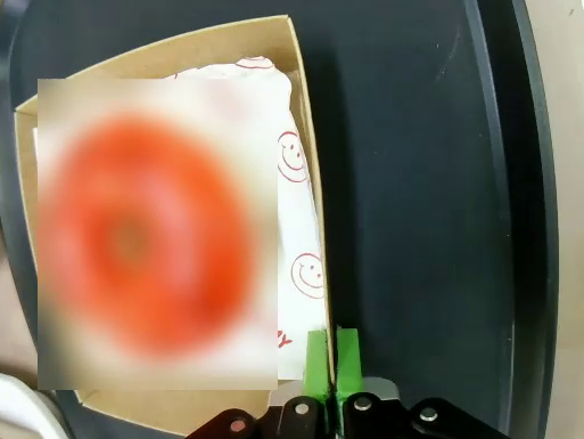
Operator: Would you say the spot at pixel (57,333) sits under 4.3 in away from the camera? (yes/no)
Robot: No.
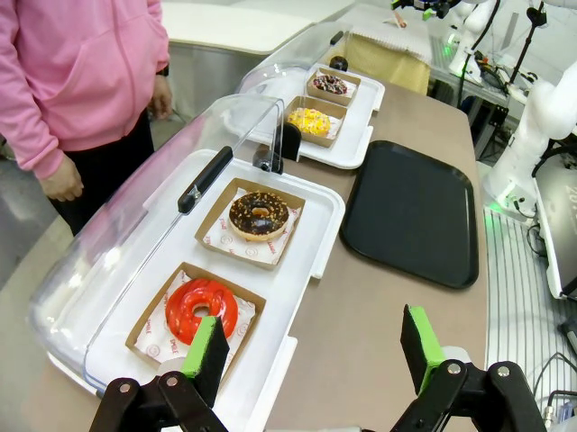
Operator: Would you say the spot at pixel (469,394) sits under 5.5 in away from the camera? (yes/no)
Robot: Yes.
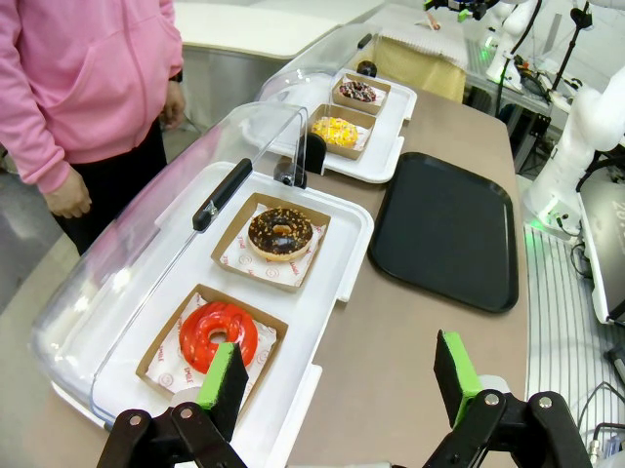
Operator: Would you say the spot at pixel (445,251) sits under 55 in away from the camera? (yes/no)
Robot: Yes.
